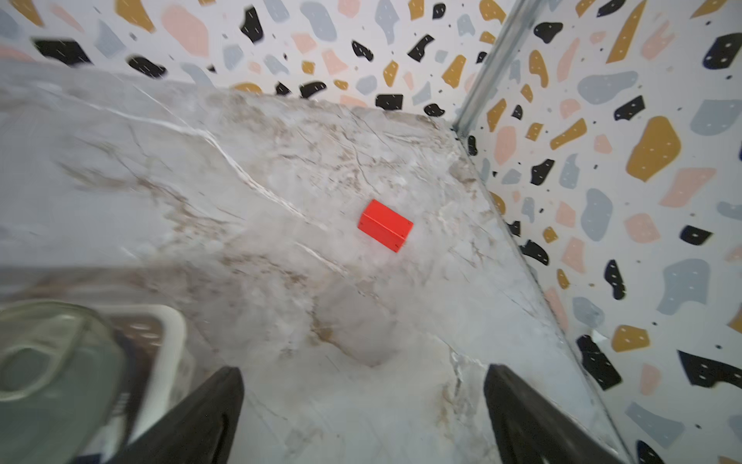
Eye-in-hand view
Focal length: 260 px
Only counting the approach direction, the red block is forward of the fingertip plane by two hundred ten millimetres.
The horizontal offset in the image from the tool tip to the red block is fourteen millimetres to the right.
